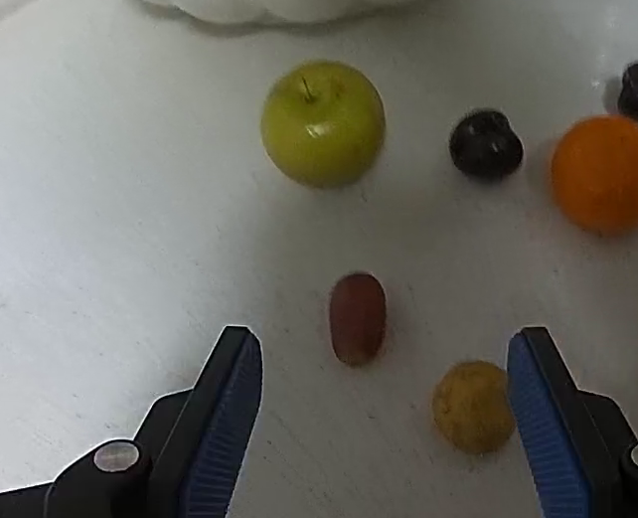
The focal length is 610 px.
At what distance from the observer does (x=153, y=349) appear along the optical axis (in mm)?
217

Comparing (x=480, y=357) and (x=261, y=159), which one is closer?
(x=480, y=357)

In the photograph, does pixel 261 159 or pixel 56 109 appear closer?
pixel 261 159

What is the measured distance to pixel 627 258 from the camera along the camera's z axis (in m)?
0.208

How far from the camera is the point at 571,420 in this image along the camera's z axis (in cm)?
8.7

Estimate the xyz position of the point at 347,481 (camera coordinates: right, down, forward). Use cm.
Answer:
(0.7, 6.9, 18.1)

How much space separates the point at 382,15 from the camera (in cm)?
31.3

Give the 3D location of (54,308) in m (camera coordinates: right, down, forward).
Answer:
(-0.108, 0.022, 0.233)

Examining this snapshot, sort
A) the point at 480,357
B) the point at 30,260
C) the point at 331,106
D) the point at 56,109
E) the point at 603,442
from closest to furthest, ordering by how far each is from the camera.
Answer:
the point at 603,442 → the point at 480,357 → the point at 331,106 → the point at 30,260 → the point at 56,109

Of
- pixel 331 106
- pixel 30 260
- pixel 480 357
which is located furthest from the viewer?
pixel 30 260

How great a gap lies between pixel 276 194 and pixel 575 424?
0.182m

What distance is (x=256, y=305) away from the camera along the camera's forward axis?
0.222 metres

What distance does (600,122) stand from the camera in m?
0.202

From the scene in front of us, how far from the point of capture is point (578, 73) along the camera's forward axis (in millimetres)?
267

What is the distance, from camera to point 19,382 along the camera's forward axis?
0.216m

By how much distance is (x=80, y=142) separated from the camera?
0.944 feet

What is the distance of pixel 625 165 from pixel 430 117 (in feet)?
0.313

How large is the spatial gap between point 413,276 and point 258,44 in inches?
6.57

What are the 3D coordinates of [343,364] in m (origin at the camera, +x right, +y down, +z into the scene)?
(0.008, 0.035, 0.203)

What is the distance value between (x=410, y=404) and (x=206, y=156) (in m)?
0.144

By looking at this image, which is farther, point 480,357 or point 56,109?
point 56,109

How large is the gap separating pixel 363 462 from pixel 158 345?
0.085 m

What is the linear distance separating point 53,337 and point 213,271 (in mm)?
71
